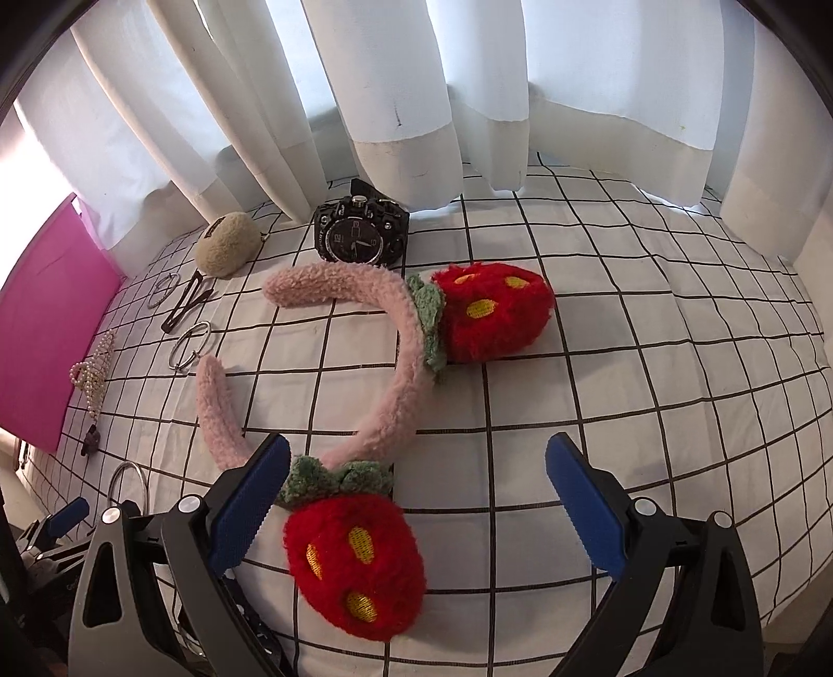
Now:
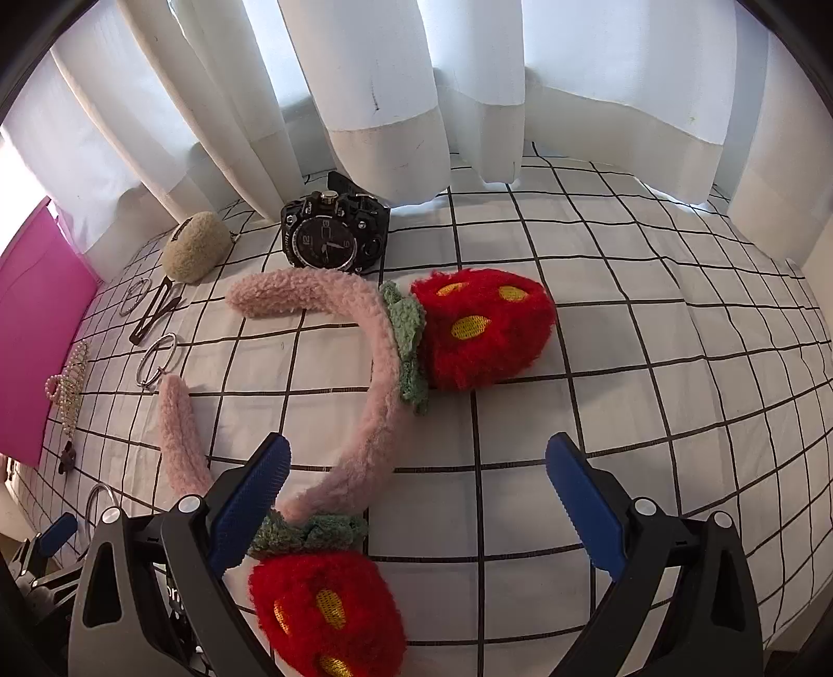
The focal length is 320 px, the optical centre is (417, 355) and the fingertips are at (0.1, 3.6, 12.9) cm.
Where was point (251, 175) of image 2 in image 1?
[281, 179]
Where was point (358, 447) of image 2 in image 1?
[389, 403]
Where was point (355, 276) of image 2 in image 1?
[383, 268]
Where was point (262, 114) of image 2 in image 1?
[291, 124]
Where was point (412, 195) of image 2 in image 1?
[429, 201]
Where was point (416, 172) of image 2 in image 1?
[433, 180]
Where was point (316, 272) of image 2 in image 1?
[348, 265]
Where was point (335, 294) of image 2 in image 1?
[365, 284]
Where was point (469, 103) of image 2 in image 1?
[479, 119]
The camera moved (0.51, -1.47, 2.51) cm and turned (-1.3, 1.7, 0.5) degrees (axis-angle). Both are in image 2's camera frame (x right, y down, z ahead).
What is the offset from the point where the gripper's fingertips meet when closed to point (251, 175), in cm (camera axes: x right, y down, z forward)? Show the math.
In image 1: (281, 179)
Lens distortion: too large to triangulate
Depth ≈ 20.2 cm
Right of the camera ≈ -13.4 cm
Down from the camera ≈ -14.5 cm
From the fingertips = (right, down, depth) - fingertips = (-13.4, -14.5, 20.2) - (0.1, 3.6, 12.9) = (-13.5, -18.1, 7.3) cm
Between the fingers? no
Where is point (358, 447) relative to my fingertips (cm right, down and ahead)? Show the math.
In image 1: (389, 403)
Lens distortion: small
With the camera's turn undone = (389, 403) rotated by (1.3, -1.7, -0.5) degrees = (380, 396)
Disparity in y = 396 - 447 = -51 px
Pixels from centre = 396 - 355 = 41 px
Depth = (focal length * move down - pixels from centre * move ahead) / disparity = (320 * (-1.47) - 41 * 2.51) / (-51) = (-470.4 - 102.91) / (-51) = -573.31 / (-51) = 11.2 cm
Right of the camera ≈ -2.2 cm
Down from the camera ≈ 3.4 cm
From the fingertips = (right, down, depth) - fingertips = (-2.2, 3.4, 11.2) - (0.1, 3.6, 12.9) = (-2.3, -0.2, -1.7) cm
Between the fingers? maybe
